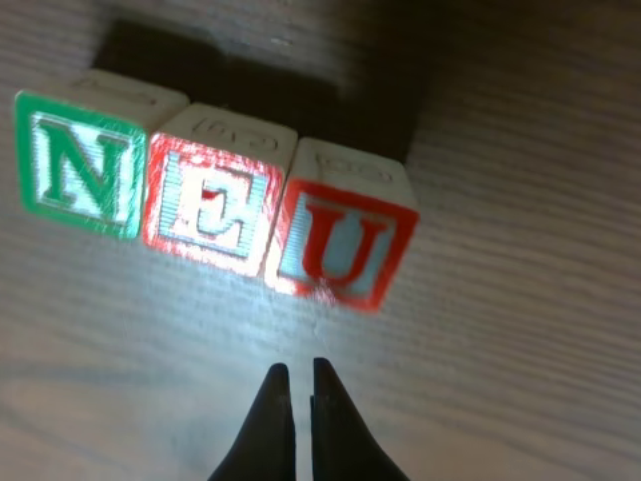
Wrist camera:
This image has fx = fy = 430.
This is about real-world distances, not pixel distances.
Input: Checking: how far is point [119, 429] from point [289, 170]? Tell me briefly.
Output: The distance of point [119, 429] from point [289, 170] is about 15.6 cm.
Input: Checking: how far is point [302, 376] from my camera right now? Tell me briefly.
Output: The camera is separated from point [302, 376] by 16.2 cm.
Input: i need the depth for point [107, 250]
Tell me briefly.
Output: The distance between the lens and point [107, 250] is 13.9 cm.
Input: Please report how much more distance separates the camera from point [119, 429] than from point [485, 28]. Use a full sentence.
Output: Behind point [485, 28], at a greater camera distance, sits point [119, 429], by 8.0 cm.
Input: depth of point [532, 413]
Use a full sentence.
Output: From the viewpoint of this photo, point [532, 413] is 16.5 cm away.
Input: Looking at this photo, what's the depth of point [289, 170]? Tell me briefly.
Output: The range from the camera to point [289, 170] is 9.6 cm.
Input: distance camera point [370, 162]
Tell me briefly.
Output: The distance between the lens and point [370, 162] is 11.2 cm.
